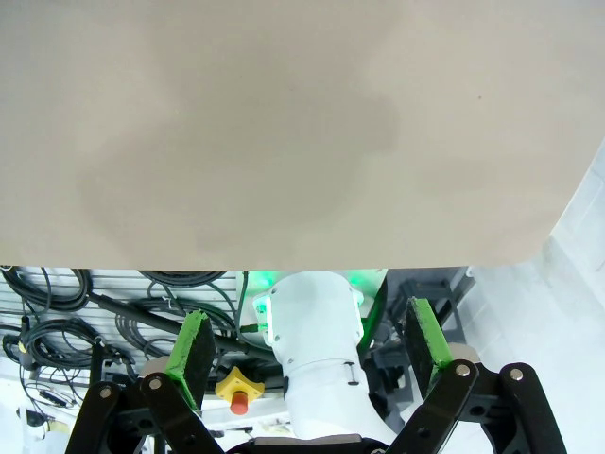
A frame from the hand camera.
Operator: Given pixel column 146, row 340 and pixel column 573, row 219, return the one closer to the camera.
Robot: Pixel column 146, row 340
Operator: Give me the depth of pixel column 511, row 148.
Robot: 8.6 inches
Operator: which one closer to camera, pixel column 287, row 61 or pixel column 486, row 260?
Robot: Pixel column 287, row 61
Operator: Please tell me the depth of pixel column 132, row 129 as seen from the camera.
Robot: 8.3 inches
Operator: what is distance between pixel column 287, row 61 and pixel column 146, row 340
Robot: 23.8 inches
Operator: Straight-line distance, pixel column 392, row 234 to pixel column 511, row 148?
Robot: 4.7 inches
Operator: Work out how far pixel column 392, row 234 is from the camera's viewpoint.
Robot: 10.7 inches
